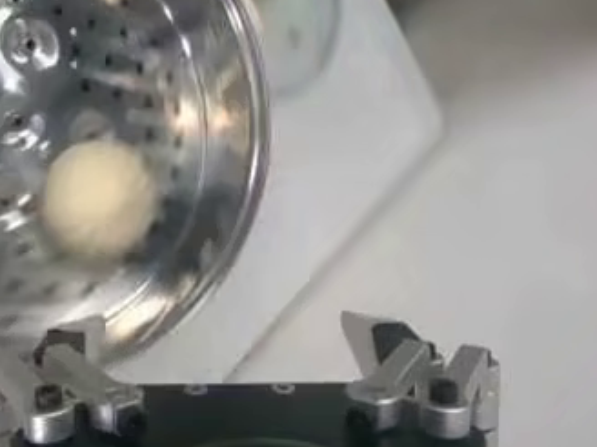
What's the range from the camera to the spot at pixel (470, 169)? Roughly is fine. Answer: 76 centimetres
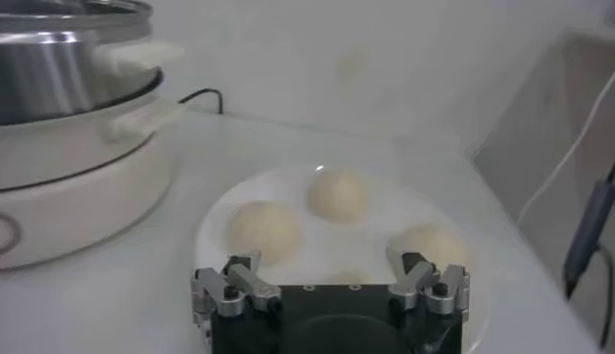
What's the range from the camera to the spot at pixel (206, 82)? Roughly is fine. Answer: 64 centimetres
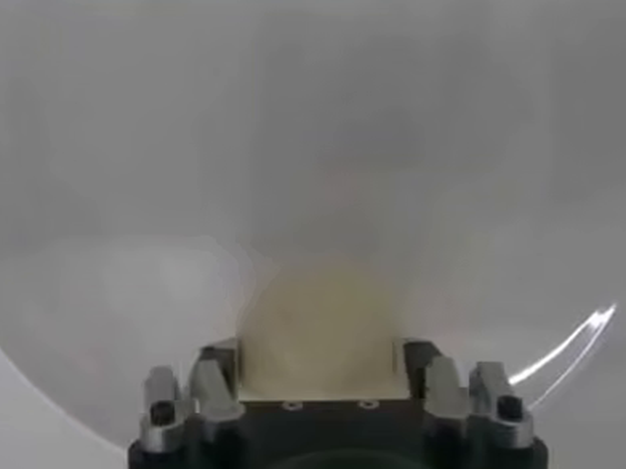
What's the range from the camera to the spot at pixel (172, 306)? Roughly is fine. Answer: 23 centimetres
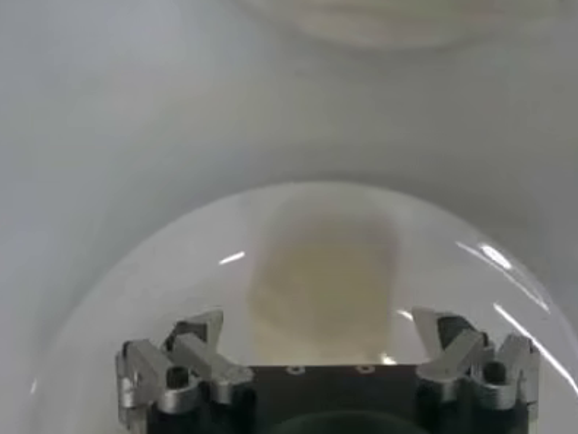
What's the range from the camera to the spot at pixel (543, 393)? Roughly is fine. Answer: 27 centimetres
